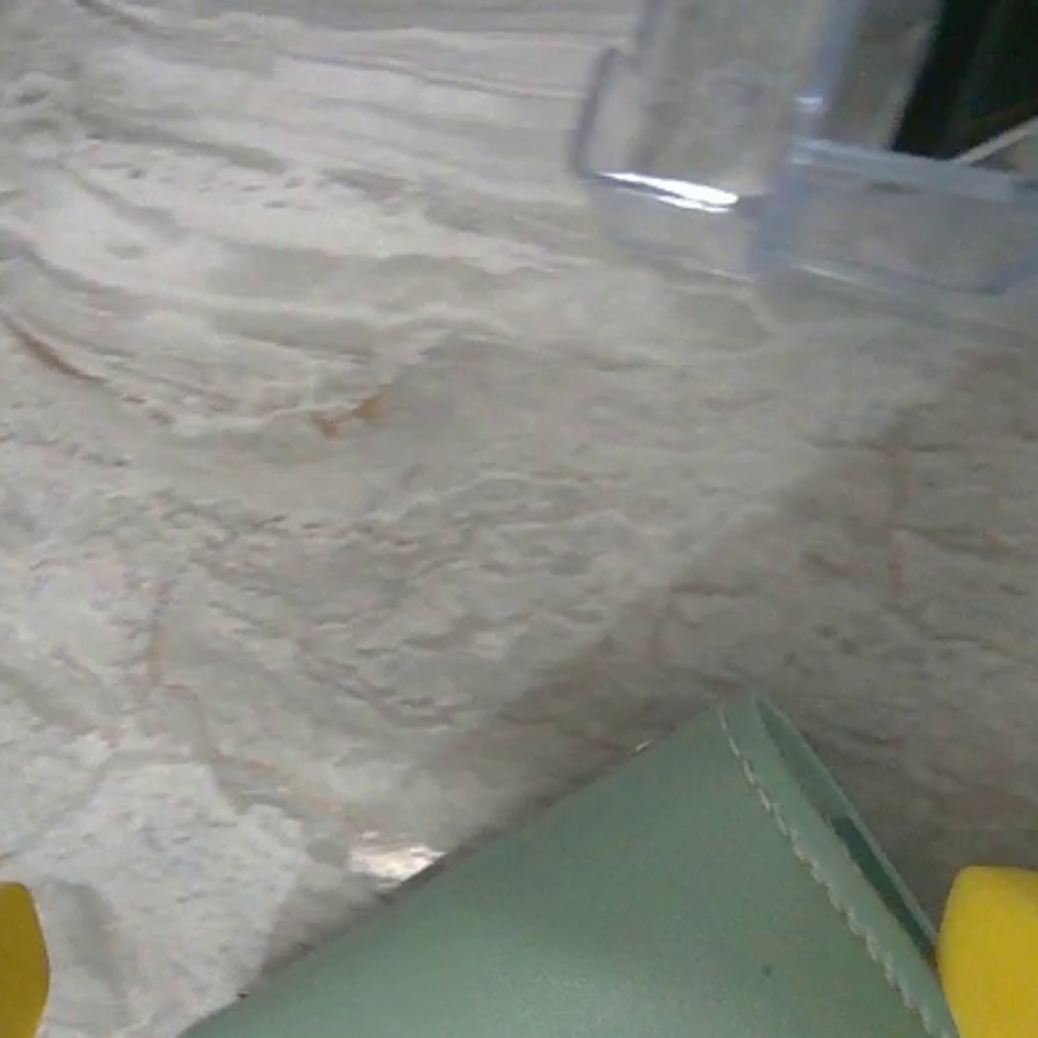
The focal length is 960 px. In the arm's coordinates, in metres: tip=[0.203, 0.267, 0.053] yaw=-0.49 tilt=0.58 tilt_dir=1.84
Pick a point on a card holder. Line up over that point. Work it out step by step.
Card holder: pixel (603, 978)
Where the gripper would land: (564, 858)
Error right in the image ≈ 0.005 m
Error up in the image ≈ -0.013 m
Image right, in the arm's axes = (cos(yaw), sin(yaw)) = (cos(-0.49), sin(-0.49)) = (0.882, -0.471)
Image up, in the arm's axes = (-sin(yaw), cos(yaw)) = (0.471, 0.882)
Move = error right · image right + error up · image up = 0.005 · (0.882, -0.471) + (-0.013) · (0.471, 0.882) = (-0.002, -0.014) m
New position = tip + move = (0.203, 0.267) + (-0.002, -0.014) = (0.201, 0.253) m
Distance to move = √((-0.002)² + (-0.014)²) = 0.014 m
Lined up to begin with (within 0.02 m)? 0.014 < 0.02, so yes
